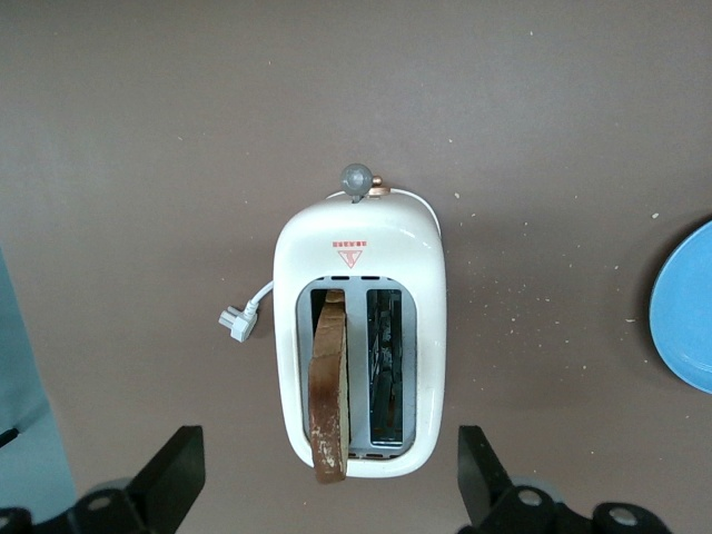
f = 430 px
| the blue plate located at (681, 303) depth | 43.3 centimetres |
| the blue plate vertical alignment error from the tool axis, hand camera | up by 0.7 centimetres |
| the blue plate L-R distance from jaws | right by 33.6 centimetres |
